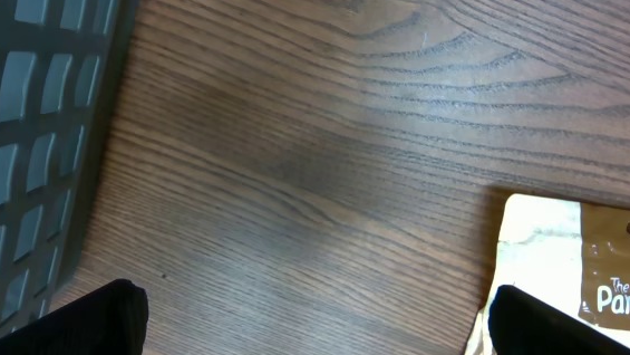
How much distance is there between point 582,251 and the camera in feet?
0.65

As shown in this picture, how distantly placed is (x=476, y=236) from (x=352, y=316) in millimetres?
99

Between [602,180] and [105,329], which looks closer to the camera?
[105,329]

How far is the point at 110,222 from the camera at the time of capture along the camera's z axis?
24.7 cm

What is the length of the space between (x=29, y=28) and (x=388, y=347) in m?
0.27

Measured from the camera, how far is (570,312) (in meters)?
0.20

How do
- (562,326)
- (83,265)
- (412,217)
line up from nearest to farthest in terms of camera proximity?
1. (562,326)
2. (412,217)
3. (83,265)

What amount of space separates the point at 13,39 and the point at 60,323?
10.4cm

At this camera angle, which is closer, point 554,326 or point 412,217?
point 554,326

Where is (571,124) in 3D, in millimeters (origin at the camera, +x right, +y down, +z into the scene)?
(151, -31, 211)

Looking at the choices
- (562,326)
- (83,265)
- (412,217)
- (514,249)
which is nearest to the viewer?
(562,326)

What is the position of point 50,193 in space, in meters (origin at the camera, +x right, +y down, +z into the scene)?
(-0.130, 0.008, 0.176)

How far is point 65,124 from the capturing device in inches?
6.60

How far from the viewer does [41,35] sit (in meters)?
0.13

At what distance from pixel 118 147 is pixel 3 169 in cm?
9.8

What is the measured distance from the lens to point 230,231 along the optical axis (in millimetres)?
243

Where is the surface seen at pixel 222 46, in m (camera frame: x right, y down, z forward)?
(-0.055, -0.078, 0.214)

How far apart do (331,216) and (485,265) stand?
4.17 inches

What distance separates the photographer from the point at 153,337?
0.27 meters

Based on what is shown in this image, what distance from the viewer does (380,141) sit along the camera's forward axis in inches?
8.71

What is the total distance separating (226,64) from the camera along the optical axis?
0.22m

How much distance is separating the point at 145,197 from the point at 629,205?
0.31 meters

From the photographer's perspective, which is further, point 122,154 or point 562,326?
point 122,154
